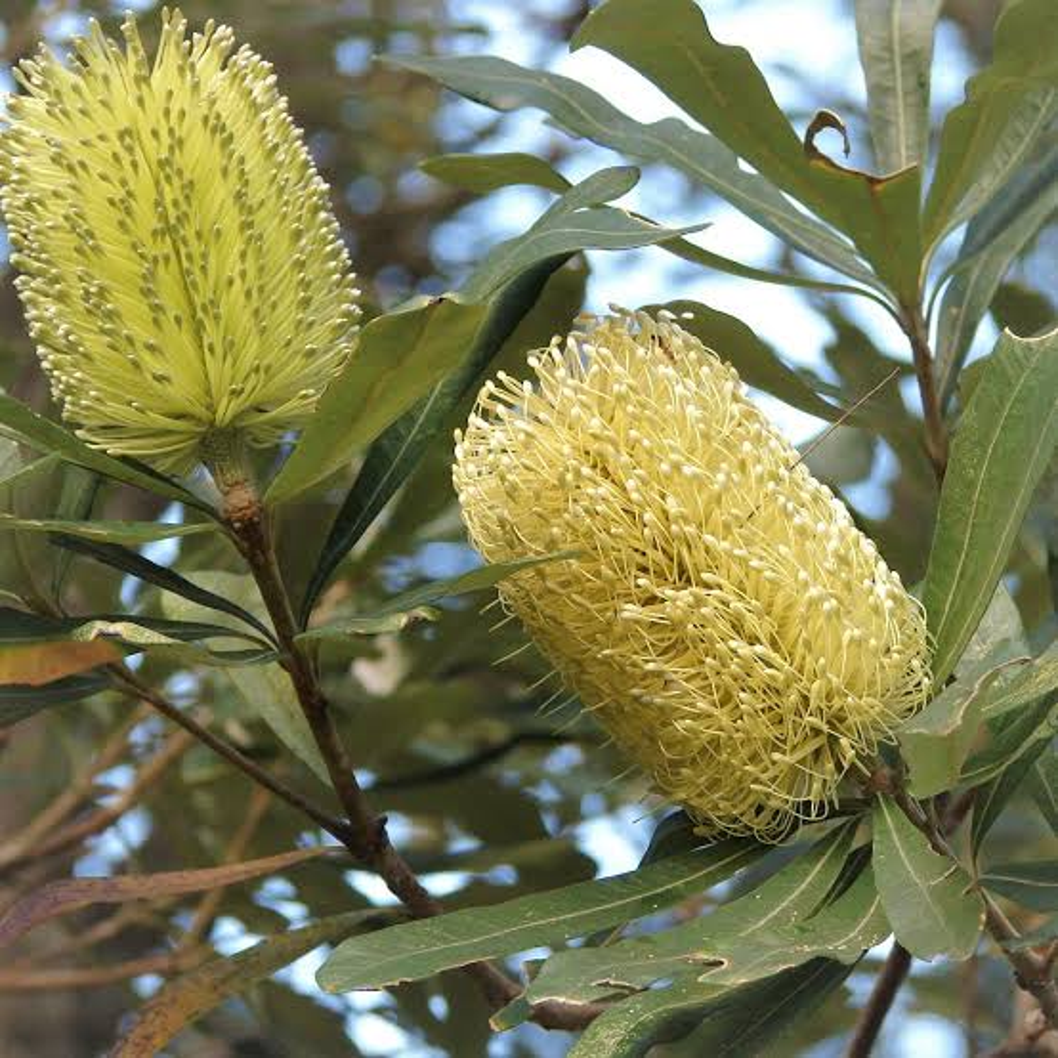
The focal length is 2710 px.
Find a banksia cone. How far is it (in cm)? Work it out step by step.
Position in the image: (692, 573)
Endpoints: (531, 359), (841, 776)
Span in pixels = √((841 − 531)² + (776 − 359)²) = 520 px
Physical span ≈ 10.5 cm
Distance = focal length × physical span ÷ span in pixels = 2710 × 10.5 ÷ 520 = 54.7 cm
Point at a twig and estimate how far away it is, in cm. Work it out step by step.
Position in the image: (335, 749)
Endpoints: (209, 463), (541, 1024)
Span in pixels = √((541 − 209)² + (1024 − 463)²) = 652 px
Physical span ≈ 14.0 cm
Distance = focal length × physical span ÷ span in pixels = 2710 × 14.0 ÷ 652 = 58.2 cm
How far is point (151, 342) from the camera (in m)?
0.537
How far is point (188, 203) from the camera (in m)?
0.532
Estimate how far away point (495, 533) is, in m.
0.556
